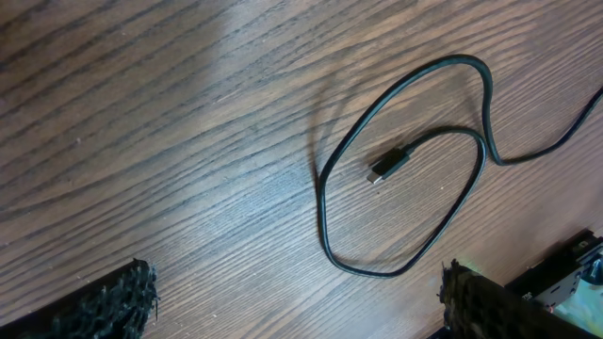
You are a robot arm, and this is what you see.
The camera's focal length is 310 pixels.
camera range to the point at column 509, row 165	261 millimetres
camera range to the point at column 28, row 86	118 millimetres
camera range to the point at column 390, row 217	236 millimetres
camera range to the point at column 142, row 244	168 millimetres
camera range to the point at column 68, row 276	161 millimetres
camera range to the point at column 466, row 319	85 millimetres
